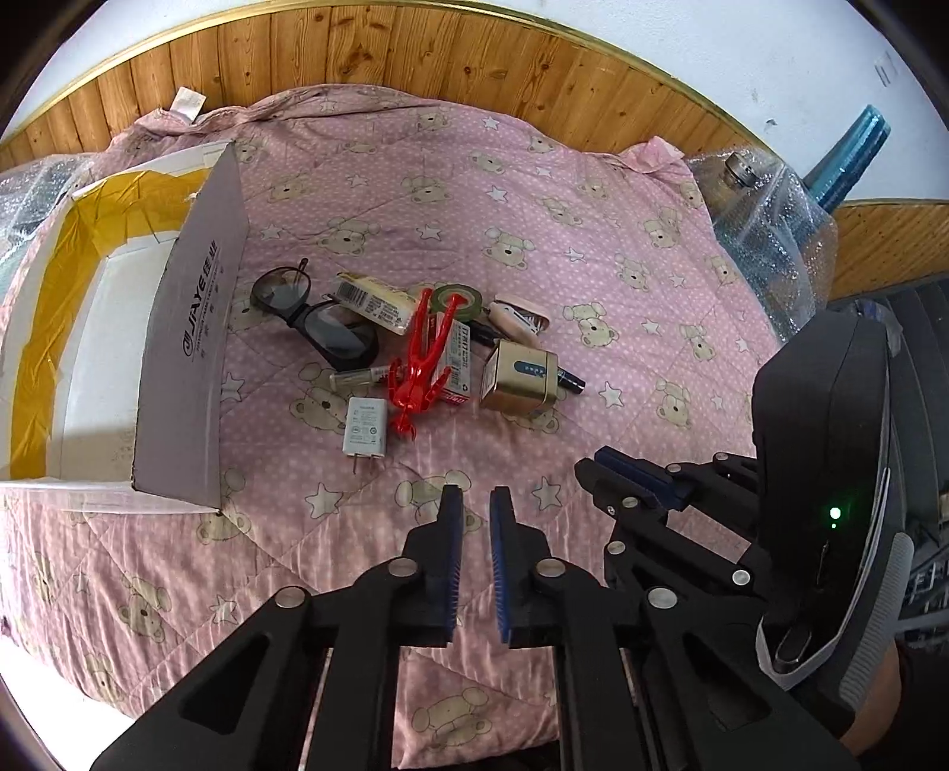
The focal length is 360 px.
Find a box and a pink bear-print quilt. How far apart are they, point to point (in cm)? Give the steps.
Box: pixel (519, 381), depth ≈ 27.7 cm
Pink bear-print quilt: pixel (400, 188), depth ≈ 38.9 cm
Offset in the image plane ≈ 27.8 cm
Depth offset = 38.9 - 27.7 = 11.2 cm
Distance = √(offset in the image plane² + depth offset²) = √(27.8² + 11.2²) = 30.0 cm
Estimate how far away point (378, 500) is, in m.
0.261
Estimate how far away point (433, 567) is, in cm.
8.5
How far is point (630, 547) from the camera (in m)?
0.119
